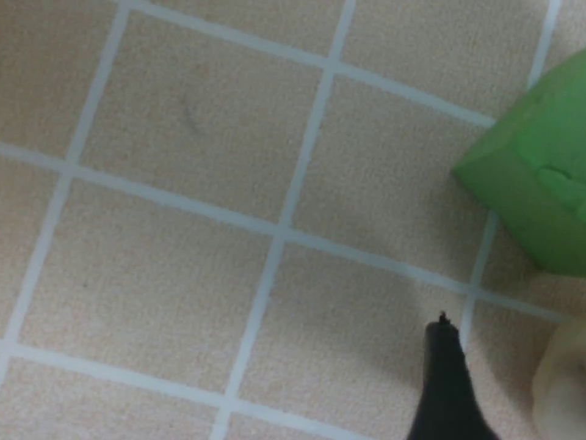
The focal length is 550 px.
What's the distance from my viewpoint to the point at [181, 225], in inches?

5.1 in

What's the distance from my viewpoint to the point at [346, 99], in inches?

5.2 in

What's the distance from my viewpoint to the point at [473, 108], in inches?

5.2 in

